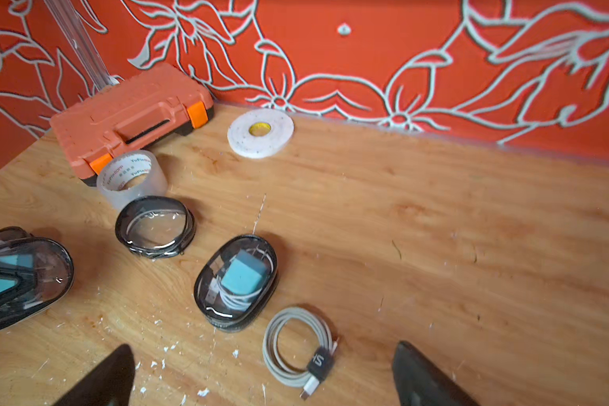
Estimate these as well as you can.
Input: how far from the white lead at pixel (234, 301) are the gripper tips right now
A rough figure will do. Don't use digits.
Output: twenty centimetres
Input: Relative to the hand, does the teal adapter at pixel (16, 260) fall on the left or right?
Output: left
Input: Relative to my gripper, is the pouch at pixel (55, 268) on the left or the right?
Output: left
Input: Is the gripper going to be short of the pouch at pixel (55, 268) even after moving 9.5 centimetres in the direction it points?
Output: yes
Input: How much distance separates the camera from the teal adapter at pixel (16, 260)? A rough figure will do. Don't use digits.
Output: twenty-seven centimetres
